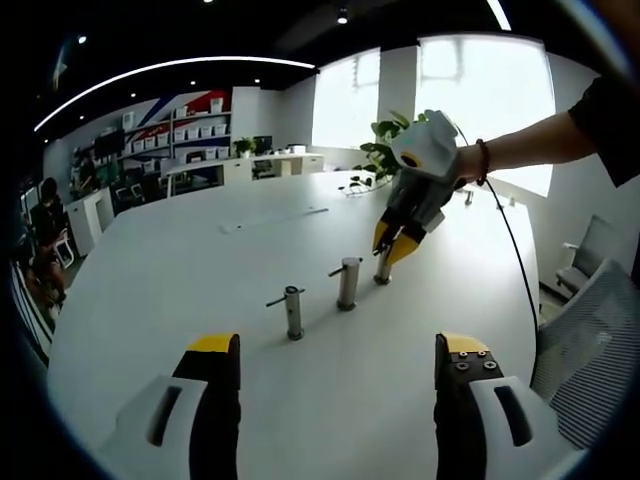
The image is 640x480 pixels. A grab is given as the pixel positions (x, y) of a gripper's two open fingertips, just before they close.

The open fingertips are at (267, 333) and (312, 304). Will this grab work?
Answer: Yes

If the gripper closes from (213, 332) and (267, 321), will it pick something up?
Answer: No

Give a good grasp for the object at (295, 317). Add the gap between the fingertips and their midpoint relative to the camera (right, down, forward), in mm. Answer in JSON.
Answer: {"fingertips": [[261, 323], [313, 308]], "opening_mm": 54, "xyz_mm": [-43, 70, 192]}

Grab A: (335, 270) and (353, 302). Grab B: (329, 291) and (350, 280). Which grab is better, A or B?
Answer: A

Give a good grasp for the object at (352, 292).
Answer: [[312, 287], [374, 280]]

